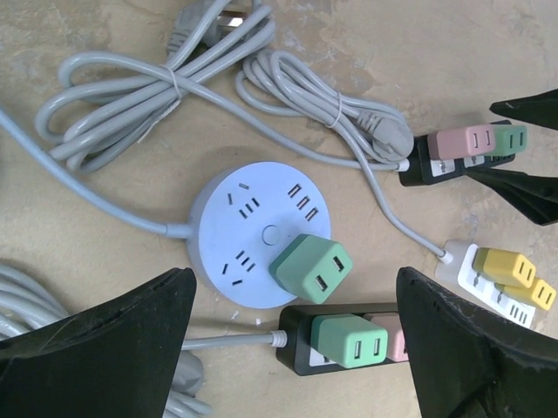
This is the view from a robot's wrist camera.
nearest pick (the yellow plug at x=504, y=266, the black power strip at x=298, y=315): The black power strip
the pink plug at x=460, y=143 length: 6 centimetres
nearer to lens (the green plug at x=311, y=267 / the pink plug at x=460, y=143): The green plug
